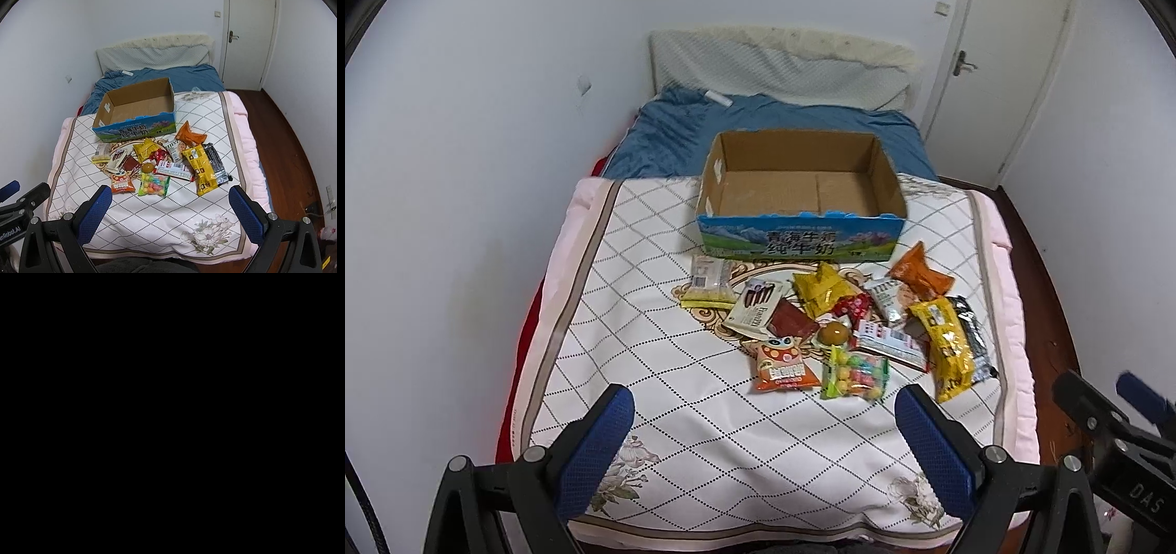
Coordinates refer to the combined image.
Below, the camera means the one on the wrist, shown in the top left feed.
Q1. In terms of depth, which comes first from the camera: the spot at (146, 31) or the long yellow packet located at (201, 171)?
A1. long yellow packet located at (201, 171)

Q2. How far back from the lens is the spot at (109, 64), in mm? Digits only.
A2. 1580

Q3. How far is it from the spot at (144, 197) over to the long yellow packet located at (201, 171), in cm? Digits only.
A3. 18.7

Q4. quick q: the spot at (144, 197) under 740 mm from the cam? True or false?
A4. true

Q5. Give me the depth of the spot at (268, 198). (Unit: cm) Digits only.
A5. 37.6

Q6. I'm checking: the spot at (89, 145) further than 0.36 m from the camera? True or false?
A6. true

